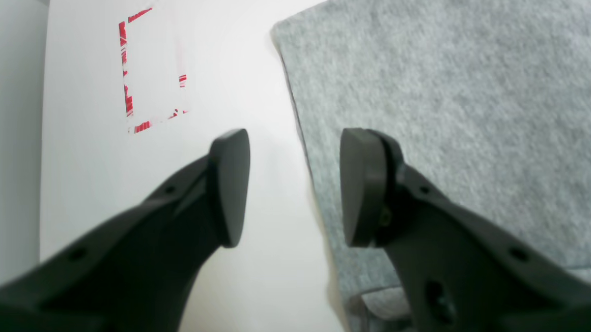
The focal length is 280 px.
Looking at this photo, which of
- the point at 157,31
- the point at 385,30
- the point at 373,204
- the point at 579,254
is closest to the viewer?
the point at 373,204

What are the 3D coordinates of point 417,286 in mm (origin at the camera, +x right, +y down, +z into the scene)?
(36, 35, 80)

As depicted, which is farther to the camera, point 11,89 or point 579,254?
point 11,89

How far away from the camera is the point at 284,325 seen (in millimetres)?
196

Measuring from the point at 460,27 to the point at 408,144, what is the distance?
98mm

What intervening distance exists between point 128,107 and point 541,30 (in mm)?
376

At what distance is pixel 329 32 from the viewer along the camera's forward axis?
239 millimetres

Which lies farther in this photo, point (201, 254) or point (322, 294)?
point (322, 294)

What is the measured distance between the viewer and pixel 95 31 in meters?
0.372

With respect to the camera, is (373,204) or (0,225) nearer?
(373,204)

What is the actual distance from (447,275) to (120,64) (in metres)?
0.395

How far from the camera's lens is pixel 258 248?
216 millimetres

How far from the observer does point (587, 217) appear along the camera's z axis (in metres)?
0.146

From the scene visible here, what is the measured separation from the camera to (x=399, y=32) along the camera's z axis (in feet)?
0.711

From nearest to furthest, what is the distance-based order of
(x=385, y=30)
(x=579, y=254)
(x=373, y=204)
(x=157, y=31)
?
(x=373, y=204) < (x=579, y=254) < (x=385, y=30) < (x=157, y=31)

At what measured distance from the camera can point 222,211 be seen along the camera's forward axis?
90 mm

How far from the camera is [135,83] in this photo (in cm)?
31.8

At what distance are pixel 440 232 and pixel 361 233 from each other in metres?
0.027

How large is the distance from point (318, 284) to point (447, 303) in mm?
136

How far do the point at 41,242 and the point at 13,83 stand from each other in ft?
0.908

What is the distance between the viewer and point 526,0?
0.603 feet

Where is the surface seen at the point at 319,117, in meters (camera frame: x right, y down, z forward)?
(0.019, -0.039, 0.221)

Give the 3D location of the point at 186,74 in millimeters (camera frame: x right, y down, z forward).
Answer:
(-114, -95, 291)
